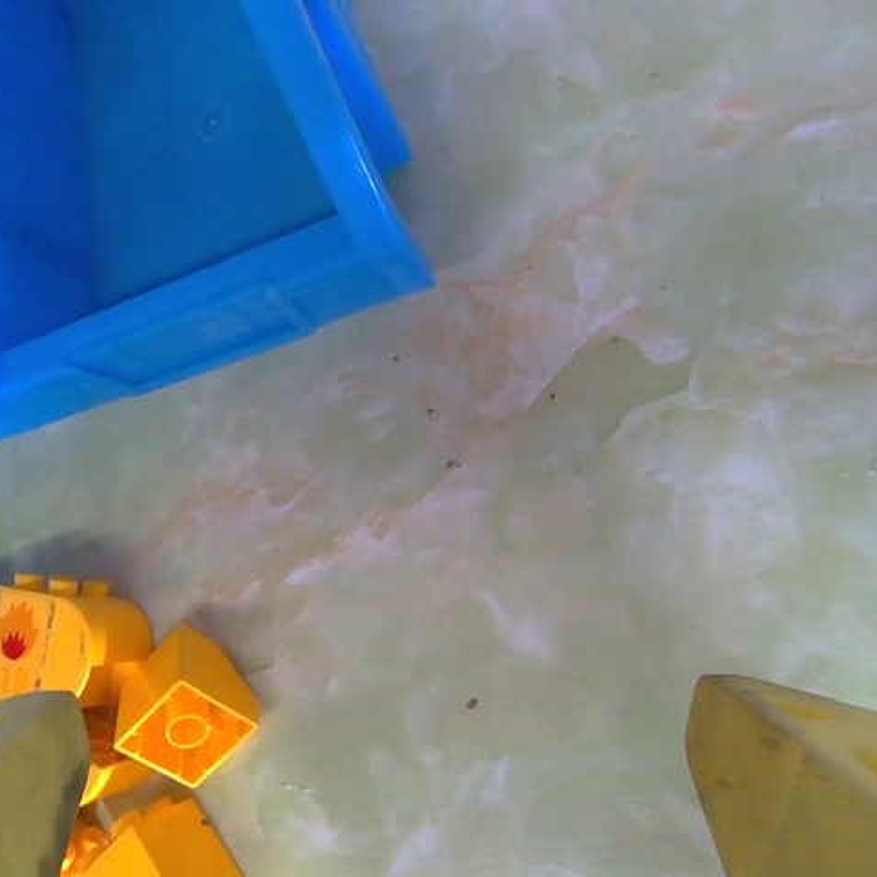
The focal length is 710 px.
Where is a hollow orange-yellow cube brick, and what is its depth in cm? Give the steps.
Location: (187, 704)
Endpoints: (139, 669), (228, 758)
Apparent span = sqrt((228 - 139)^2 + (758 - 669)^2) = 126 px
Real span: about 4.1 cm
Depth = focal length * real span / apparent span = 710 * 4.1 / 126 = 23.1 cm
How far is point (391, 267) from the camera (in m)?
0.20
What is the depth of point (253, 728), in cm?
22.4
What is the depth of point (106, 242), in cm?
29.4
